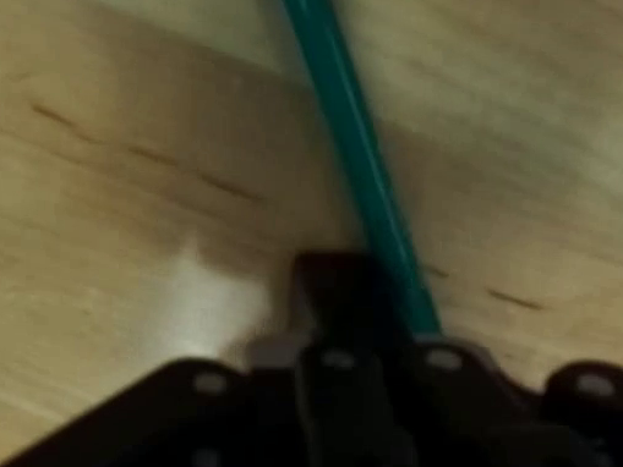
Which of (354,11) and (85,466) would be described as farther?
(354,11)

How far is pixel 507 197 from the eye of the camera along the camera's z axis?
171 millimetres

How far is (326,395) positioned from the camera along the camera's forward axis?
0.382 ft

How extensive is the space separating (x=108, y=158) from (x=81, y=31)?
0.023 metres

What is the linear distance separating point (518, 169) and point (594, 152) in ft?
0.045

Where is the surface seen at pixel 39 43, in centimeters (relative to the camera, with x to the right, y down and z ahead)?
(-4.5, -3.2, 14.5)

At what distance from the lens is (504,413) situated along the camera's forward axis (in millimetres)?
117

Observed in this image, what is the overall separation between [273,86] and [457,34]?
3.2cm

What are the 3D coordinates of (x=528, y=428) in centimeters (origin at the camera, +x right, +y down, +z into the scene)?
(2.4, 2.2, 10.8)

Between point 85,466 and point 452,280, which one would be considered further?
point 452,280

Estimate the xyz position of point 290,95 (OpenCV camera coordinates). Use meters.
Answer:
(-0.004, -0.024, 0.156)

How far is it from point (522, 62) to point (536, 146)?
0.016 m

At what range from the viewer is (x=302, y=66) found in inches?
6.09

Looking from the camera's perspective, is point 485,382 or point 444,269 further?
point 444,269

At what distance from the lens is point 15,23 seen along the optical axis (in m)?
0.143

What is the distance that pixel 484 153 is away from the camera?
0.167m

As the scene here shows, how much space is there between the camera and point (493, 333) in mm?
182

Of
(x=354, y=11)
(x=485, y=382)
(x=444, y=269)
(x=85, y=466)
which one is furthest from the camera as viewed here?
(x=444, y=269)

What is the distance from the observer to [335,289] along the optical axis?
0.505 ft

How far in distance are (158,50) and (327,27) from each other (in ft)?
0.093

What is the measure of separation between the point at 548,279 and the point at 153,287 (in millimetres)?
75

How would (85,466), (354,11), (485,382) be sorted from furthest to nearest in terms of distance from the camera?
1. (354,11)
2. (485,382)
3. (85,466)

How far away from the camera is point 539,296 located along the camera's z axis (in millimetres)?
181
